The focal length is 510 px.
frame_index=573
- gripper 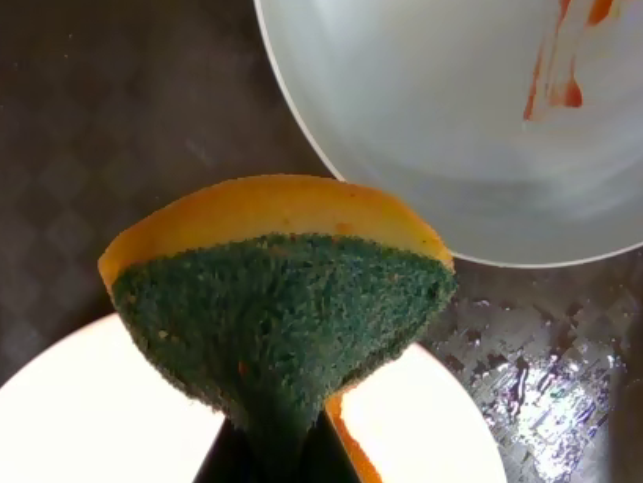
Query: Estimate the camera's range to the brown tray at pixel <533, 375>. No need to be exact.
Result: 20 cm
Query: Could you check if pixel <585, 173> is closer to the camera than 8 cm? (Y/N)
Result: N
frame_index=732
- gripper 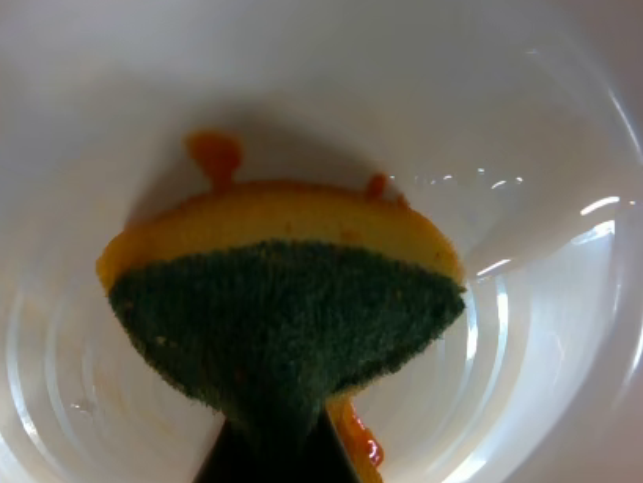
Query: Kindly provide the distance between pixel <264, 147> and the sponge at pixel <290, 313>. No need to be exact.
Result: 3 cm
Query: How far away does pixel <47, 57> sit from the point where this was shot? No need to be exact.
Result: 7 cm
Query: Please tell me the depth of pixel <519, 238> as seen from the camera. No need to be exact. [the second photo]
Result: 11 cm
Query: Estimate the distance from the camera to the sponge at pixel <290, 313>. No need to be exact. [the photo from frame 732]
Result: 7 cm
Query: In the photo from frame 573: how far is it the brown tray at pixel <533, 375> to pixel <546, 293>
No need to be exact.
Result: 3 cm
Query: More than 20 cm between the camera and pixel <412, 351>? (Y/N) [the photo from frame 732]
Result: N
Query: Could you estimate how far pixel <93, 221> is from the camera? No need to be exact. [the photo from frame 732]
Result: 8 cm
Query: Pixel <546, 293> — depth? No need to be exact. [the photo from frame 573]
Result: 19 cm
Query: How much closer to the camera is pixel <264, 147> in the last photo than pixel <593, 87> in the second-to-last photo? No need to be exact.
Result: 8 cm
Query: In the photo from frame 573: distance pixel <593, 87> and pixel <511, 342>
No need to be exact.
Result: 9 cm
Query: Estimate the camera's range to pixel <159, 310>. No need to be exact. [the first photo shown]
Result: 7 cm
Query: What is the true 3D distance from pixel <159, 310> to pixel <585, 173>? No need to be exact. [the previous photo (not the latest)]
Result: 16 cm
